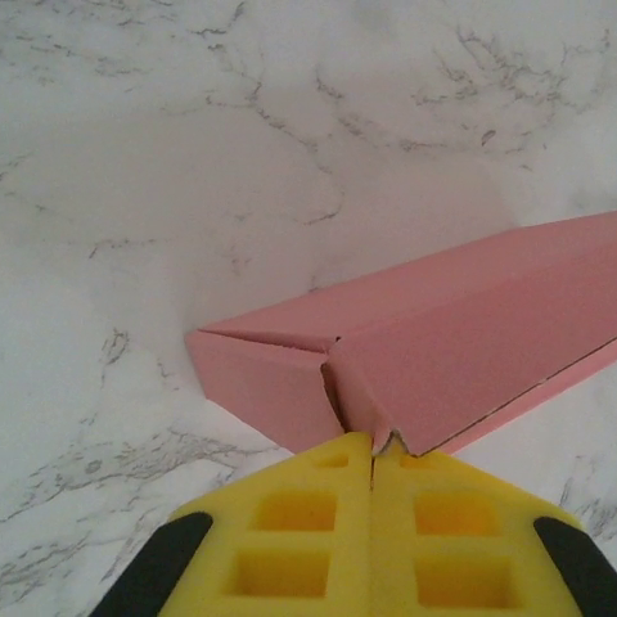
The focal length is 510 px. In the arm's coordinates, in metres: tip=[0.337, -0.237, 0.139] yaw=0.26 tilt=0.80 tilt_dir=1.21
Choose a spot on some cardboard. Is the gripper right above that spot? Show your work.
Cardboard: pixel (433, 350)
Where the gripper would land: (285, 431)
Gap right in the picture ≈ 0.016 m
Gap up in the picture ≈ 0.022 m
Picture right, in the arm's axes = (cos(yaw), sin(yaw)) = (cos(0.26), sin(0.26)) = (0.966, 0.257)
Picture up, in the arm's axes = (-sin(yaw), cos(yaw)) = (-0.257, 0.966)
Move = gap right × picture right + gap up × picture up = 0.016 × (0.966, 0.257) + 0.022 × (-0.257, 0.966) = (0.010, 0.025) m
Target = tip + move = (0.337, -0.237) + (0.010, 0.025) = (0.347, -0.212) m
Length of the move = √(0.010² + 0.025²) = 0.027 m
Lined up (within 0.02 m)? 0.027 ≥ 0.02, so no
